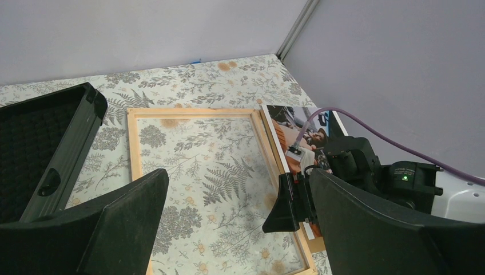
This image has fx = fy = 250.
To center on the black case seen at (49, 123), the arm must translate left.
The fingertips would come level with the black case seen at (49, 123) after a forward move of 17.9 centimeters.
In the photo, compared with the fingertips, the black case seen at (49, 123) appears higher.
